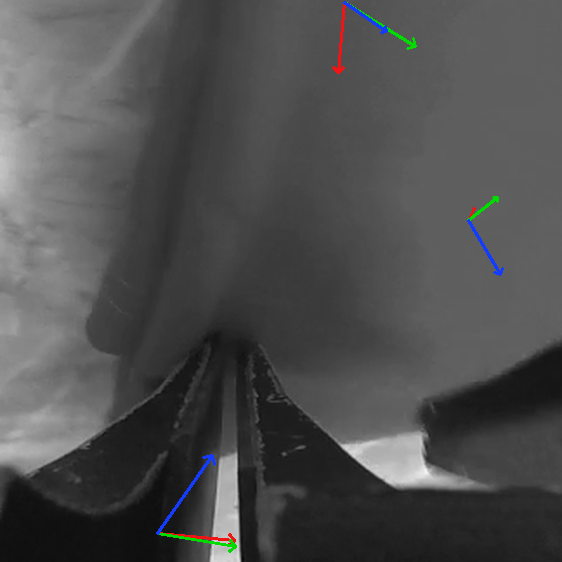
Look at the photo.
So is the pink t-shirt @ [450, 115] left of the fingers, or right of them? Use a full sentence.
To reach the pink t-shirt @ [450, 115], the hand has to go right.
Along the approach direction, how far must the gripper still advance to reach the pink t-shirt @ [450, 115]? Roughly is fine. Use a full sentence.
The pink t-shirt @ [450, 115] lies ahead of the gripper tips, along the gripper axis, by 3 cm.
